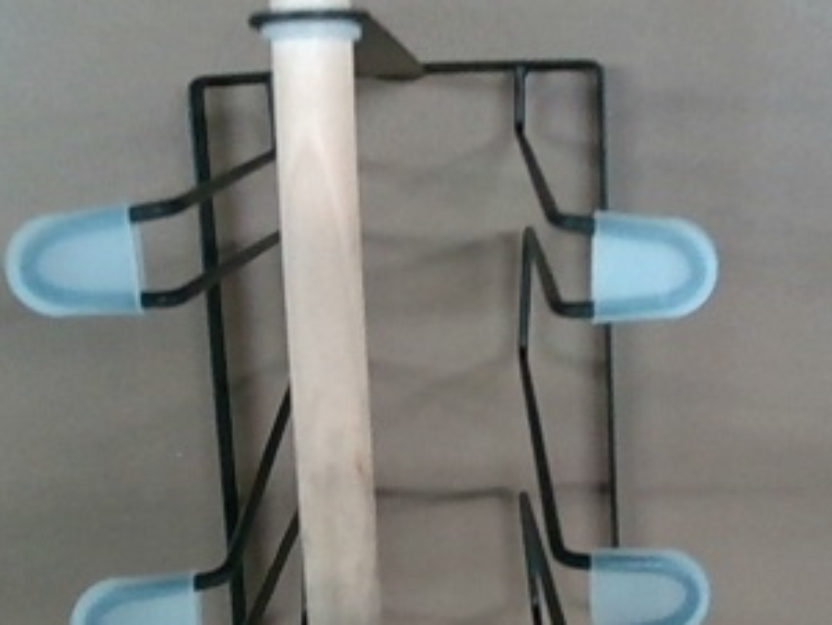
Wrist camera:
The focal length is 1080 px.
1. Edge to edge, how wide is the blue-tipped prongs?
a. 2.5 centimeters b. 1.3 centimeters
a. 2.5 centimeters
2. What's the straight distance from the rod at x=333, y=432 over to the blue-tipped prongs at x=637, y=266?
a. 3.0 centimeters b. 6.6 centimeters
b. 6.6 centimeters
